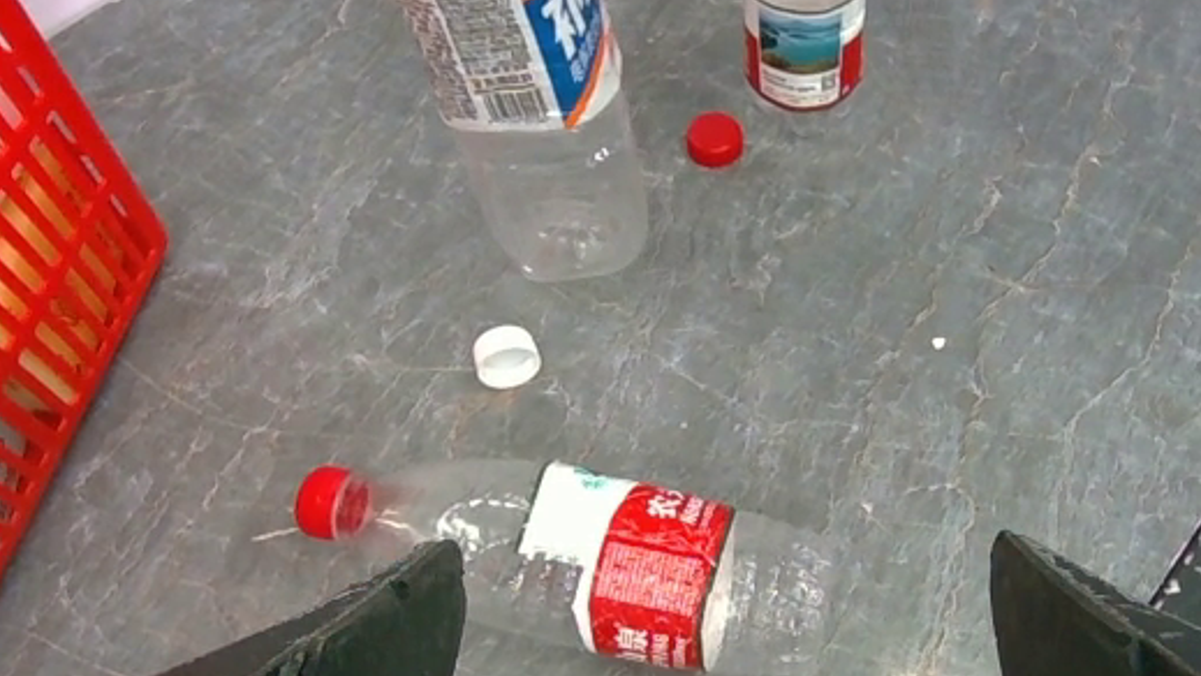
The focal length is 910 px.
Operator: If I put my fingers on the right side of the red cap at (716, 137), from the camera's view, are they between the red cap at (716, 137) and the white cap at (505, 357)?
Robot: no
Operator: If the red cap at (716, 137) slides right in the image, does the sideways gap between it and the white cap at (505, 357) get smaller?
Robot: no
